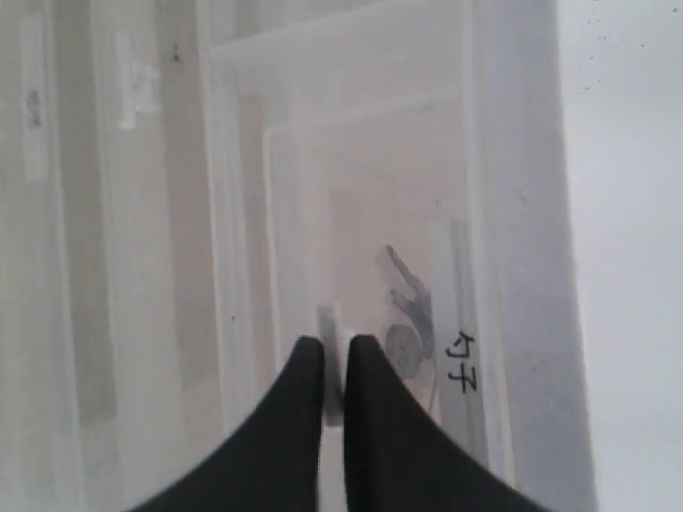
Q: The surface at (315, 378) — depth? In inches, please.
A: 3.8
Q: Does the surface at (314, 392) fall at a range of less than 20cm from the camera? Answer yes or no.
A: Yes
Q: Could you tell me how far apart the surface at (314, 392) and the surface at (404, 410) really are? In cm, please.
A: 1.6
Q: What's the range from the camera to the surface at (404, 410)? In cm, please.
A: 8.6
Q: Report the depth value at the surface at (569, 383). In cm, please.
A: 14.7
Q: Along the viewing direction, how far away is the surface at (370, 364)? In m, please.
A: 0.102
